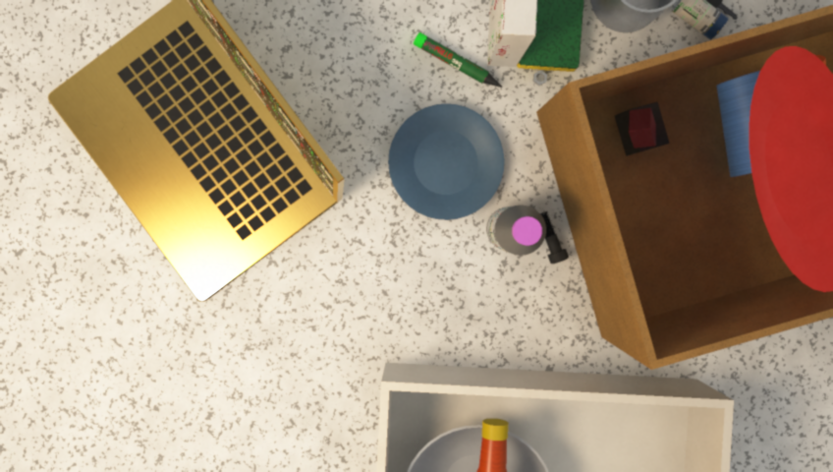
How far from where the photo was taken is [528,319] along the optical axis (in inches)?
40.28

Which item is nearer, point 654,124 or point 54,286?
point 654,124

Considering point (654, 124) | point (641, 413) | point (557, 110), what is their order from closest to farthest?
1. point (557, 110)
2. point (654, 124)
3. point (641, 413)

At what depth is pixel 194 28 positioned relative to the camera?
3.295 ft

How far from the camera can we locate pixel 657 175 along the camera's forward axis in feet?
3.332

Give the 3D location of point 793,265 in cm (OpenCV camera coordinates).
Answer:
(35.6, 2.7, 75.4)

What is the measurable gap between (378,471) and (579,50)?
56.0 centimetres

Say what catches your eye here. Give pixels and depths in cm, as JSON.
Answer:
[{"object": "bolt", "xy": [553, 242], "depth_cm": 100.1}, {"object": "plate", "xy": [796, 161], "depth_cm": 80.5}]

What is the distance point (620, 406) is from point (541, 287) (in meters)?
0.182

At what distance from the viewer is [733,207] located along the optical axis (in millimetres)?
1016

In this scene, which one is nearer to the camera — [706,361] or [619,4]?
[619,4]

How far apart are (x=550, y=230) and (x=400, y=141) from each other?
220 mm

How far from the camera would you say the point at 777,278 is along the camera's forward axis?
1018mm

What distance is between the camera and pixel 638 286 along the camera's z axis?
40.11 inches

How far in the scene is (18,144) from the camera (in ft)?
3.346

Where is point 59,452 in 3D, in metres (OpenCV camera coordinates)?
(-0.460, 0.279, 1.028)

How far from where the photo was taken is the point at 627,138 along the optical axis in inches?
38.96

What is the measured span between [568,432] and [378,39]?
55.6cm
